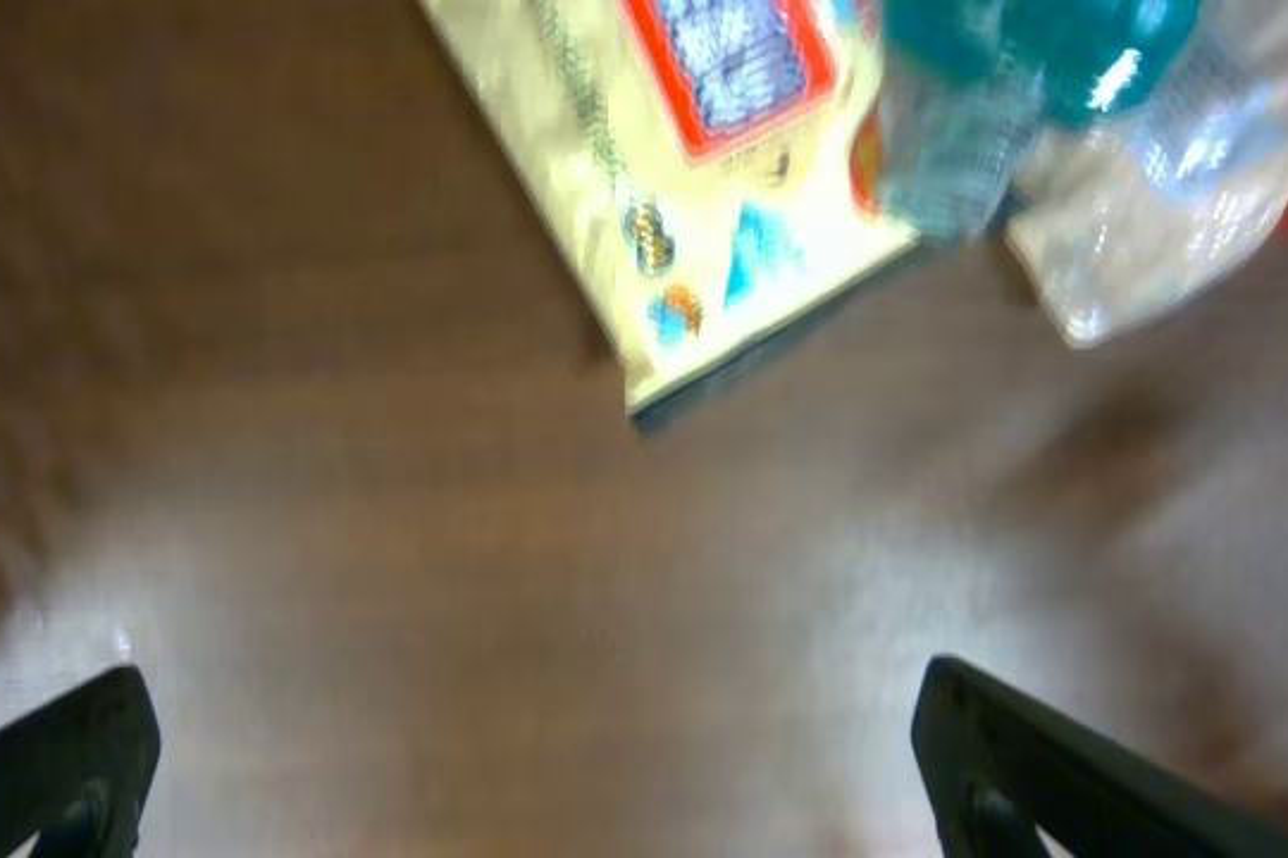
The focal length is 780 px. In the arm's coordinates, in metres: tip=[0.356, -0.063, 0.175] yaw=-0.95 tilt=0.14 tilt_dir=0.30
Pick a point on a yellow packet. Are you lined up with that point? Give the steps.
Yellow packet: pixel (678, 108)
Going straight down, the gripper lands at: (513, 359)
Gap right in the image ~ 0.045 m
Gap up in the image ~ 0.081 m
Image right, in the arm's axes = (cos(yaw), sin(yaw)) = (cos(-0.95), sin(-0.95)) = (0.582, -0.813)
Image up, in the arm's axes = (-sin(yaw), cos(yaw)) = (0.813, 0.582)
Move = gap right * image right + gap up * image up = 0.045 * (0.582, -0.813) + 0.081 * (0.813, 0.582) = (0.092, 0.011) m
Target = tip + move = (0.356, -0.063) + (0.092, 0.011) = (0.448, -0.052) m
Distance to move = sqrt(0.092**2 + 0.011**2) = 0.093 m
Lined up (within 0.02 m)? 0.093 >= 0.02, so no
